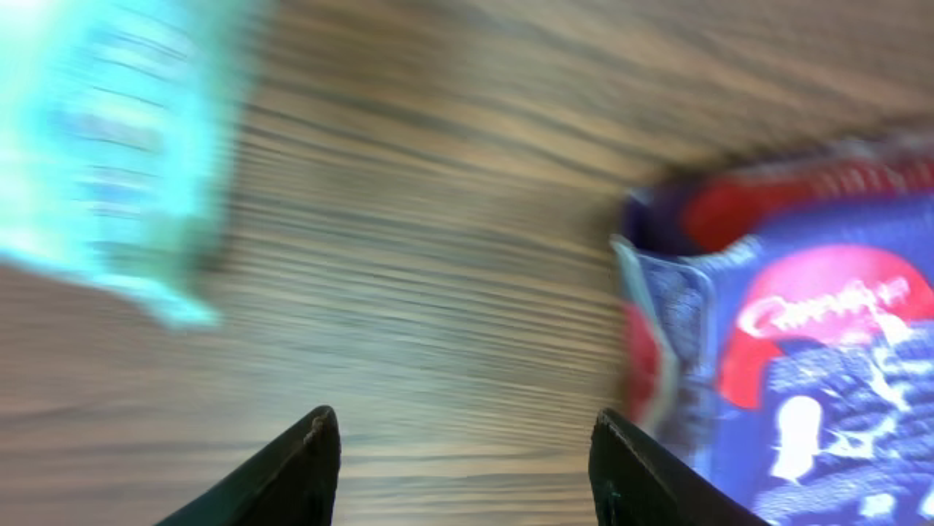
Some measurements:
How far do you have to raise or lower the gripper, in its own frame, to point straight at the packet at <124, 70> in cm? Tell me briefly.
A correction of 6.5 centimeters up.
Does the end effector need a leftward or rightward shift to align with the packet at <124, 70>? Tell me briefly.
Left for the packet at <124, 70>.
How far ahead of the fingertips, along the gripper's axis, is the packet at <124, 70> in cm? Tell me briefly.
Still 5.9 centimeters.
